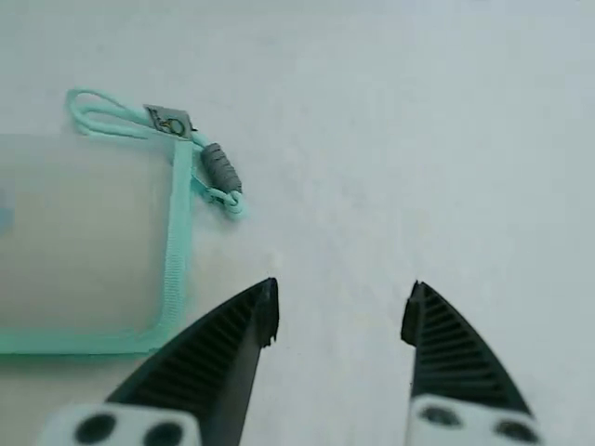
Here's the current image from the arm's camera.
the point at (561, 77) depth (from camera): 35.1cm
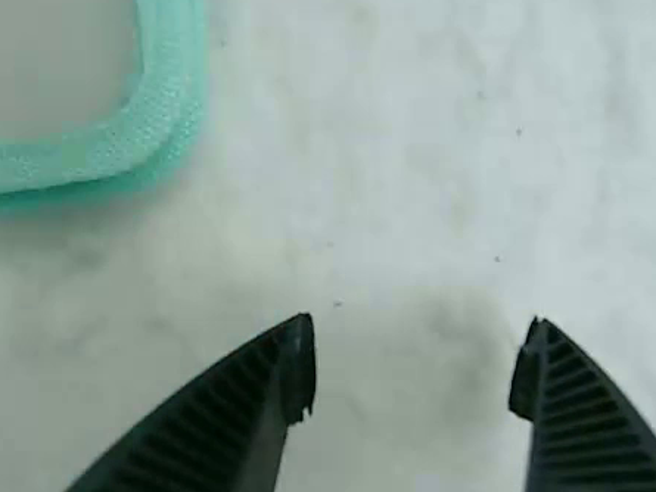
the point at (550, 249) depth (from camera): 15.0cm
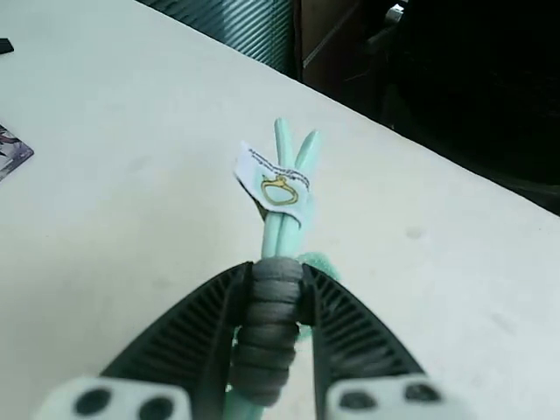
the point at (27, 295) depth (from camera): 34.5cm
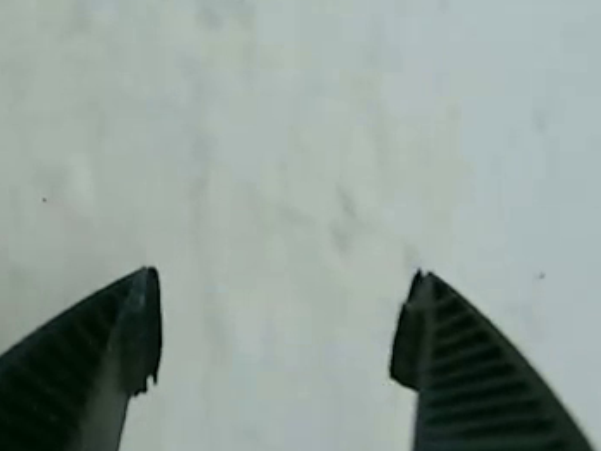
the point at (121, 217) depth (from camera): 23.1cm
